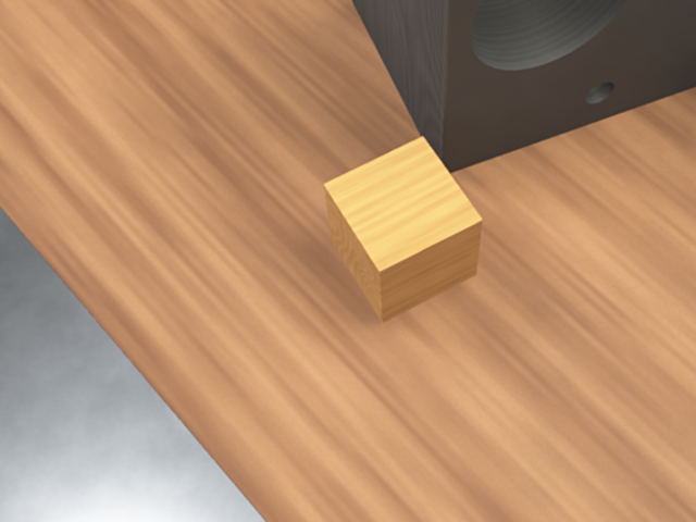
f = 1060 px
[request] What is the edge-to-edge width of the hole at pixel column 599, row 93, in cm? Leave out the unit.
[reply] 1
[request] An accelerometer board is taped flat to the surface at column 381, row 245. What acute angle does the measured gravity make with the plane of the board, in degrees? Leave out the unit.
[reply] 90
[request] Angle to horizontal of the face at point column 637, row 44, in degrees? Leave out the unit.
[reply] 90
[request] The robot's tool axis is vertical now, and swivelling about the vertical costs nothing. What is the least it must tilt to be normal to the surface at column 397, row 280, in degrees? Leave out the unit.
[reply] 90
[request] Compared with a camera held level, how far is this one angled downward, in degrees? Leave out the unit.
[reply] 61
